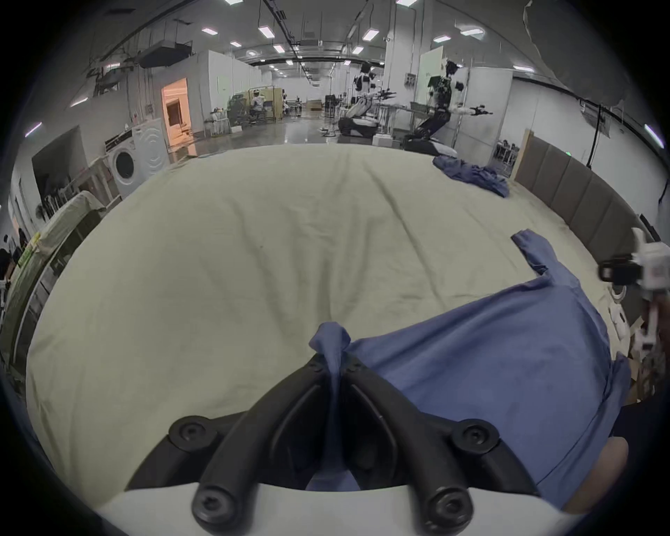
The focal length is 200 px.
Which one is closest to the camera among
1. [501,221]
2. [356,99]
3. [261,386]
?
[261,386]

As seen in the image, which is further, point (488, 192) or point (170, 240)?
point (488, 192)

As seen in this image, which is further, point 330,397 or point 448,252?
point 448,252

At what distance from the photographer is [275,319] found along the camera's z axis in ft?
0.562

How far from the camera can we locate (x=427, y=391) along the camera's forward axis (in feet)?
0.416

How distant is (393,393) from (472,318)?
0.149 metres

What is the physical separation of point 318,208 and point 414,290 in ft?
0.641

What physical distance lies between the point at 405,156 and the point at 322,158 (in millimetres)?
336

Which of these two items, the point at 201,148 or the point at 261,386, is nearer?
the point at 261,386

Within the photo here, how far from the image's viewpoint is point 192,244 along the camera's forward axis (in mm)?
240

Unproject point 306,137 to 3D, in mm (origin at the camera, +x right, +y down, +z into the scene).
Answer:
(-549, -2533, 3250)

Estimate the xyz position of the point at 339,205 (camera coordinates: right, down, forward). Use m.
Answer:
(0.007, -0.107, 0.321)

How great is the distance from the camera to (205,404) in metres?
0.111

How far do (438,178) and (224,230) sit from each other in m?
0.573

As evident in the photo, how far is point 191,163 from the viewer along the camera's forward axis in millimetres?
583

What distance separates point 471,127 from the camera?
2.034m

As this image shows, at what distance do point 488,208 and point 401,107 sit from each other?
146.51 inches

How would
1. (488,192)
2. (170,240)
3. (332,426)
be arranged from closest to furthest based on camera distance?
(332,426) < (170,240) < (488,192)

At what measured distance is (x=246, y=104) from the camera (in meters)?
4.327

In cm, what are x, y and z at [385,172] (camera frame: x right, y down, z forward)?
(13.3, -25.6, 47.6)

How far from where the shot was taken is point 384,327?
17.2cm

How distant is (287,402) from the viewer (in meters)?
0.067

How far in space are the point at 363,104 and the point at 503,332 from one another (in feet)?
13.650
